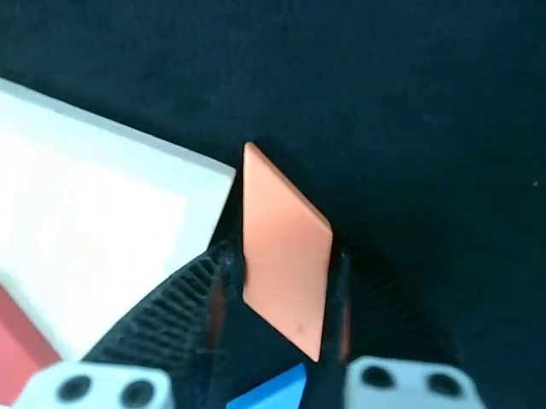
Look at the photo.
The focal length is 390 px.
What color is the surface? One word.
Black

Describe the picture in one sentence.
A gripper's two dark ribbed fingers are around an orange parallelogram-shaped piece over a dark surface, with a white object, a red piece and a blue piece partly in view.

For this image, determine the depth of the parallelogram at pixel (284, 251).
12 centimetres

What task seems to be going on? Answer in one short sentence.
A gripper seems to be picking up or placing a flat, colored puzzle-like piece.

